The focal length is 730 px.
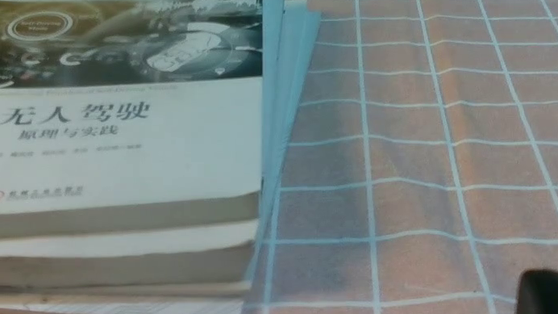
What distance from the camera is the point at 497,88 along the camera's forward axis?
1.358 feet

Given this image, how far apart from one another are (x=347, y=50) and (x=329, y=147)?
0.356 ft

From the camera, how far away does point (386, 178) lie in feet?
1.17

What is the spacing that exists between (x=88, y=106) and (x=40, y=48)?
2.73 inches

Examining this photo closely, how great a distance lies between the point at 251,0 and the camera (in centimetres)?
42.1

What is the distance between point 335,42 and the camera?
477mm

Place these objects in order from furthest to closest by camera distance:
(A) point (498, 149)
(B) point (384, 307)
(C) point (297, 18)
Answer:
(C) point (297, 18) > (A) point (498, 149) > (B) point (384, 307)

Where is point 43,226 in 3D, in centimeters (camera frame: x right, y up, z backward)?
(-9.2, -2.7, -30.1)

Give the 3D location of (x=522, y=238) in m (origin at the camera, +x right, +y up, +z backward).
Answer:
(0.106, -0.036, -0.312)

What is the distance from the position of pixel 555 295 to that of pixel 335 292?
20.5 cm

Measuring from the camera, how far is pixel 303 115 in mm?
408

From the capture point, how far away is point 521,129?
0.38 m

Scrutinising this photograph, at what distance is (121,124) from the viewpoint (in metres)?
0.34

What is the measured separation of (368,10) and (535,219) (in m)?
0.24

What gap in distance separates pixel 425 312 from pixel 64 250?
14.2 centimetres

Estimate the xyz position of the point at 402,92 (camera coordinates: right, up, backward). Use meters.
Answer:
(0.072, 0.037, -0.418)

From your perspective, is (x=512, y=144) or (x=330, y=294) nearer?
(x=330, y=294)

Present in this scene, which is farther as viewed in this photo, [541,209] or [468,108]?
[468,108]

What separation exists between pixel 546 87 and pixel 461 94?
0.163 ft

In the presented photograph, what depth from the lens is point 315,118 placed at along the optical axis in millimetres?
405

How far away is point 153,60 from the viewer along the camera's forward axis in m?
0.39

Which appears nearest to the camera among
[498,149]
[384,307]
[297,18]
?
[384,307]

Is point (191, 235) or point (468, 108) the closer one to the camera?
point (191, 235)
